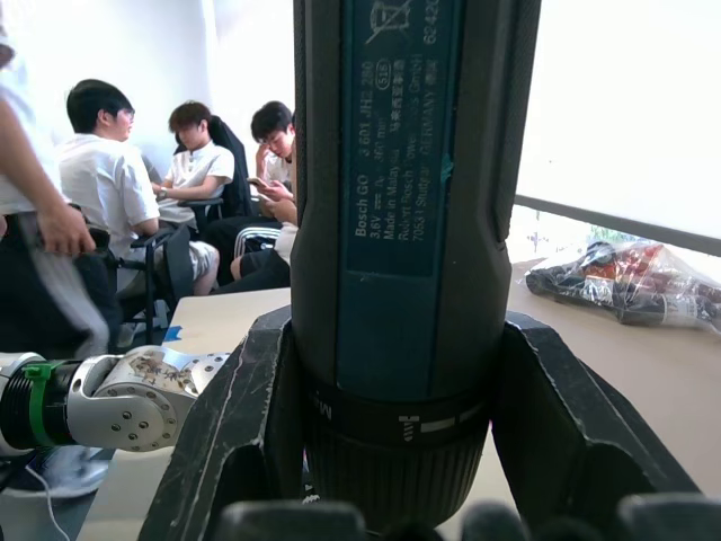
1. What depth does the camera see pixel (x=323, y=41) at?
0.059 m
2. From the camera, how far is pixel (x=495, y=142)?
0.060 m
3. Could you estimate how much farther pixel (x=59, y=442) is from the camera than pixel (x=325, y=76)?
0.237 m
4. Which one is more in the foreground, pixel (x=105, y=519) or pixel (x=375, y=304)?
Pixel (x=375, y=304)
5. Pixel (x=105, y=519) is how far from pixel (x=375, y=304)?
0.324 m
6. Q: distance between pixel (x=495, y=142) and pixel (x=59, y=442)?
0.351 m
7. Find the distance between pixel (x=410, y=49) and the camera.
0.057 m
